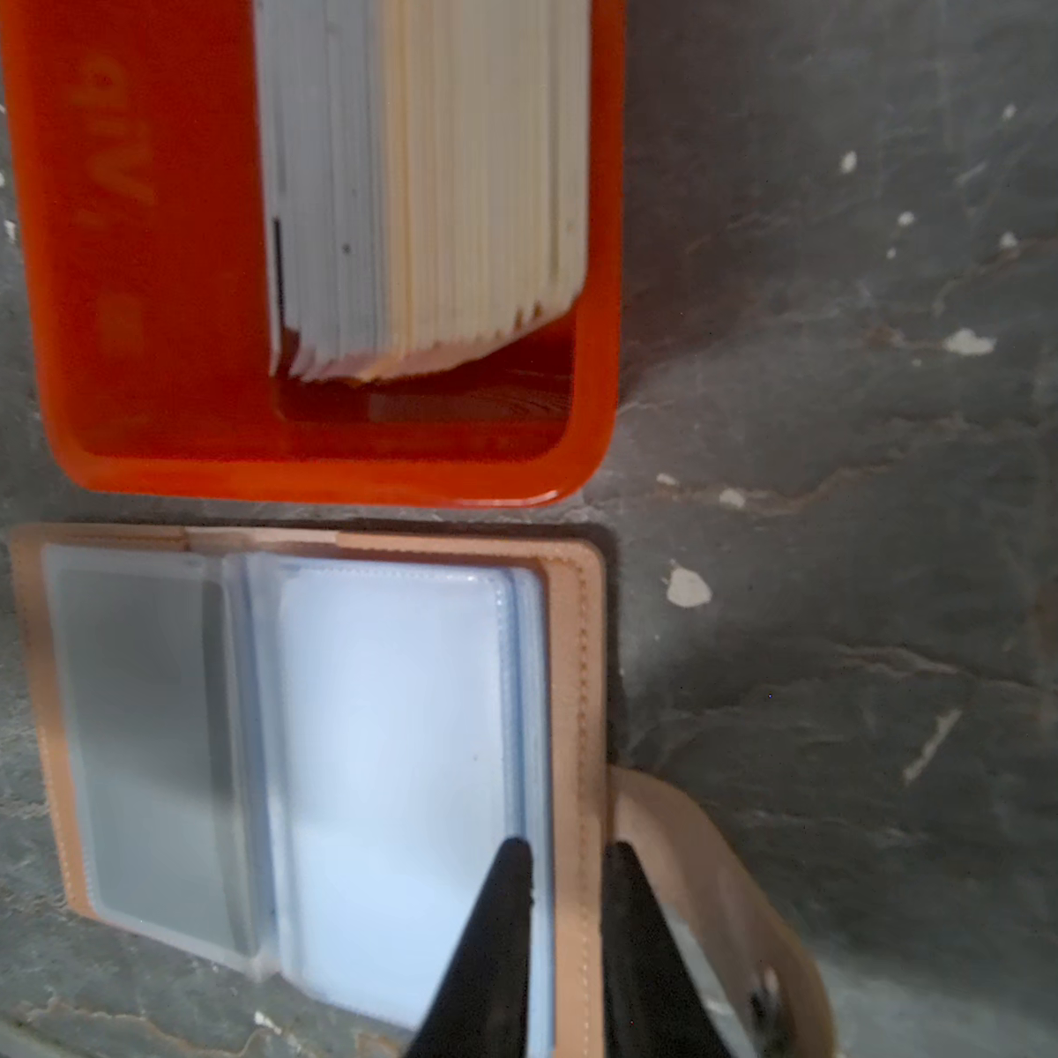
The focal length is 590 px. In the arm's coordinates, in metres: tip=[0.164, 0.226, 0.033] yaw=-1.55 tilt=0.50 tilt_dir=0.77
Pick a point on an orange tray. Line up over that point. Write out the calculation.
Orange tray: pixel (130, 78)
Spot straight below the gripper: (597, 802)
Error right in the image: about -0.071 m
Error up in the image: about 0.119 m
Image right, in the arm's axes = (cos(yaw), sin(yaw)) = (cos(-1.55), sin(-1.55)) = (0.021, -1.000)
Image up, in the arm's axes = (-sin(yaw), cos(yaw)) = (1.000, 0.021)
Move = error right * image right + error up * image up = -0.071 * (0.021, -1.000) + 0.119 * (1.000, 0.021) = (0.118, 0.073) m
Goal = tip + move = (0.164, 0.226) + (0.118, 0.073) = (0.282, 0.299) m
Length of the move = sqrt(0.118^2 + 0.073^2) = 0.139 m
Lined up already (within 0.02 m)? 0.139 >= 0.02, so no
